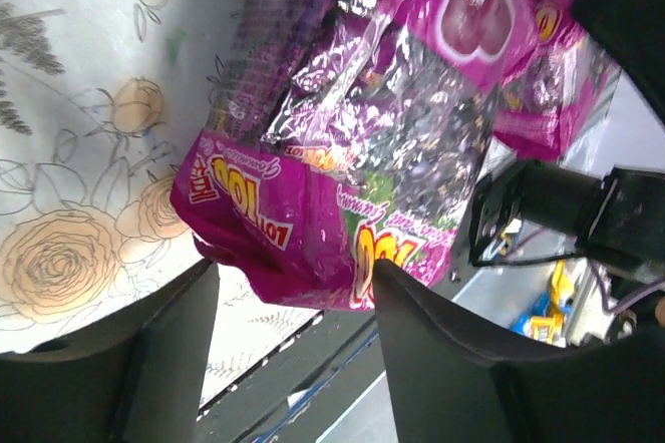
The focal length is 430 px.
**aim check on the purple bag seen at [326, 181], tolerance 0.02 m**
No

